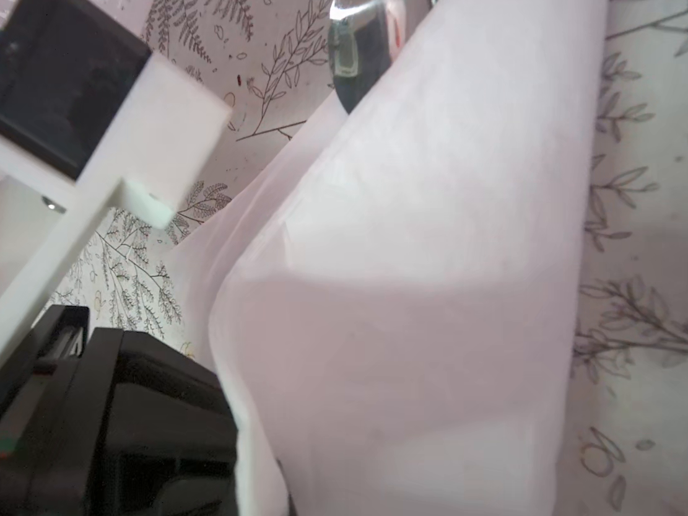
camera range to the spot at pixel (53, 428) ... 2.9 inches
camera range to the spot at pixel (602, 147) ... 4.2 inches
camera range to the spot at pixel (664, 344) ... 4.0 inches
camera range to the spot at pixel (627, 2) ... 4.1 inches
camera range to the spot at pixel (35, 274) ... 2.8 inches
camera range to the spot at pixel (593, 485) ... 4.2 inches
